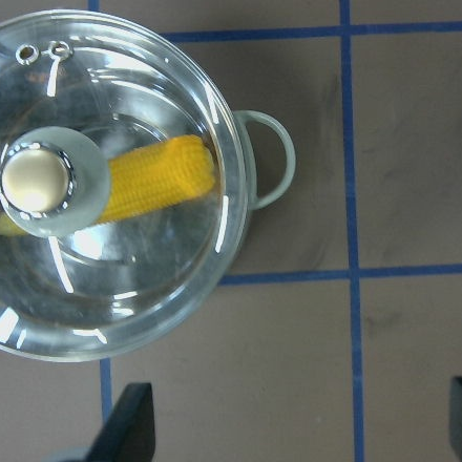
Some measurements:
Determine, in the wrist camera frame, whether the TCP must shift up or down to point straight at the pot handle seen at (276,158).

up

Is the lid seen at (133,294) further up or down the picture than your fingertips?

up

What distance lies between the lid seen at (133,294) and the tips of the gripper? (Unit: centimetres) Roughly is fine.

27 centimeters

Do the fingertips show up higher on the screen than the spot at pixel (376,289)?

no

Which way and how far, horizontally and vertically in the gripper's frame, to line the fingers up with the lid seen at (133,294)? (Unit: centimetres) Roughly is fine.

left: 12 centimeters, down: 3 centimeters

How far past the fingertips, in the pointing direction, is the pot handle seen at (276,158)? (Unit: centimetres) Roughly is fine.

30 centimeters

